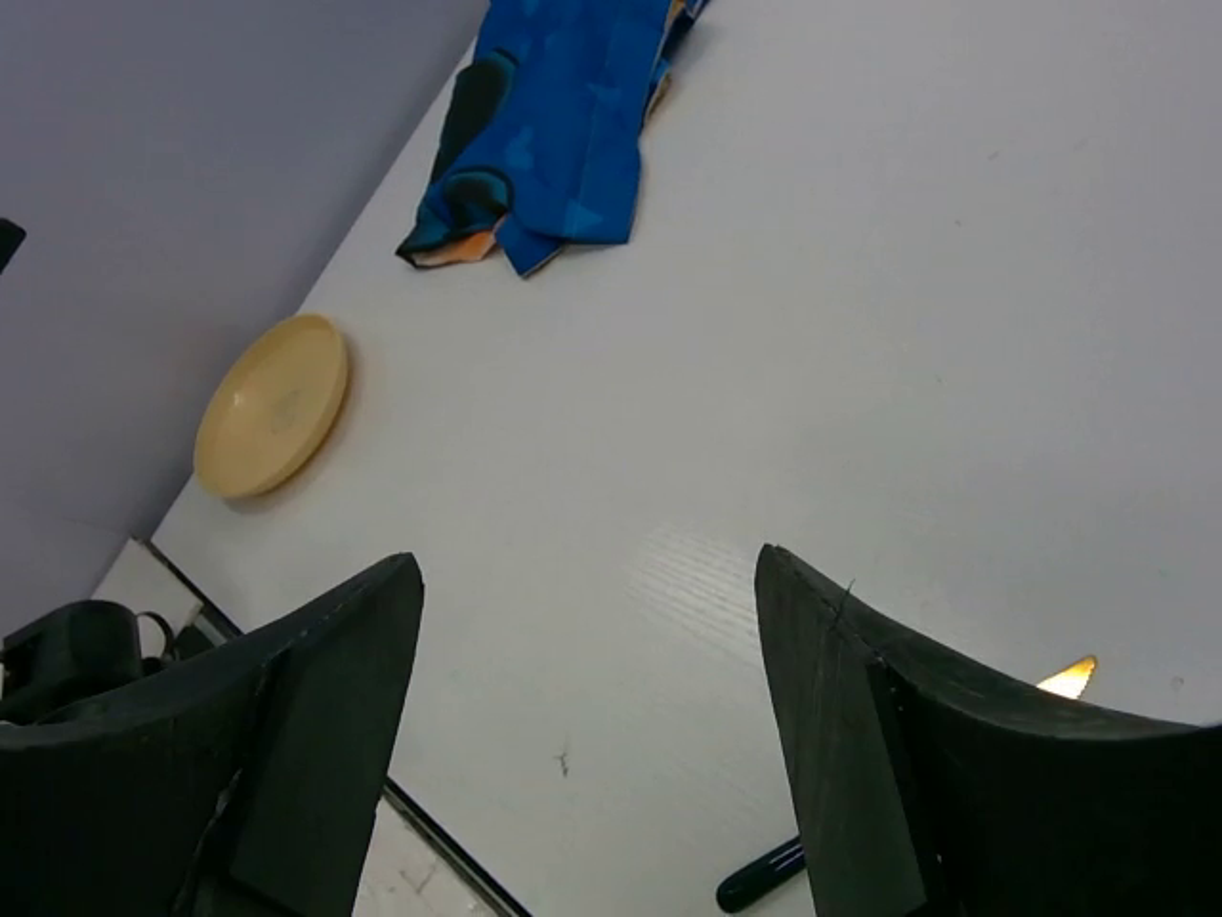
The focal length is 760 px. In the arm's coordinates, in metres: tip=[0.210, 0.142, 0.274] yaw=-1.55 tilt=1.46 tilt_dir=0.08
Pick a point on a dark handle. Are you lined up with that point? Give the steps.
Dark handle: pixel (760, 877)
Going straight down, the gripper lands at: (890, 772)
Error right in the picture ≈ -0.064 m
Error up in the picture ≈ -0.039 m
Picture right, in the arm's axes = (cos(yaw), sin(yaw)) = (cos(-1.55), sin(-1.55)) = (0.021, -1.000)
Picture up, in the arm's axes = (-sin(yaw), cos(yaw)) = (1.000, 0.021)
Move = error right × picture right + error up × picture up = -0.064 × (0.021, -1.000) + (-0.039) × (1.000, 0.021) = (-0.040, 0.063) m
New position = tip + move = (0.210, 0.142) + (-0.040, 0.063) = (0.170, 0.205) m
Distance to move = √((-0.040)² + 0.063²) = 0.075 m
Lined up (within 0.02 m)? 0.075 ≥ 0.02, so no
